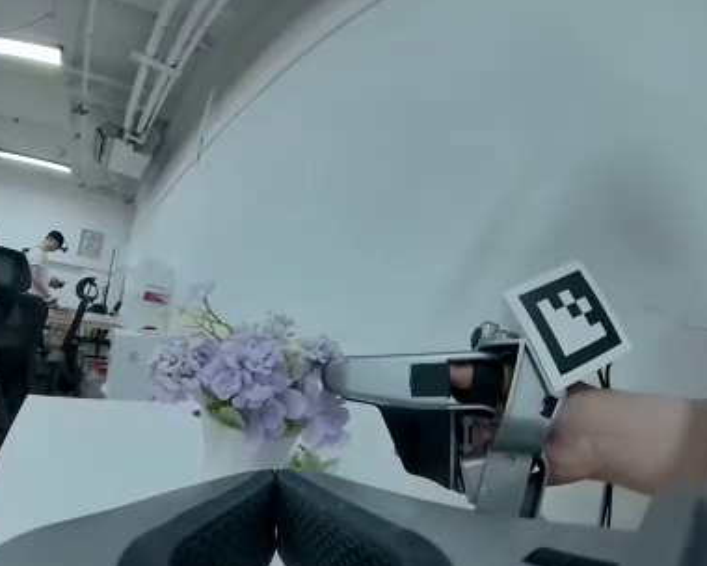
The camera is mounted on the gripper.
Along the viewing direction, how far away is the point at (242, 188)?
approx. 115.9 cm

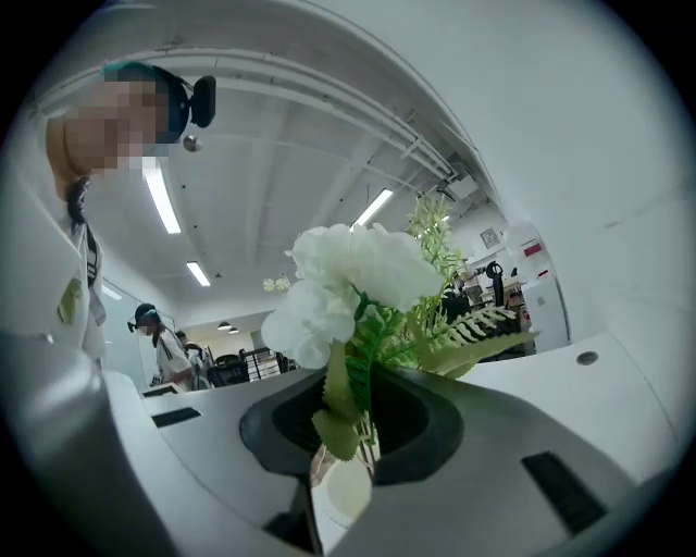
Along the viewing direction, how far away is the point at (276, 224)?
approx. 376.8 cm

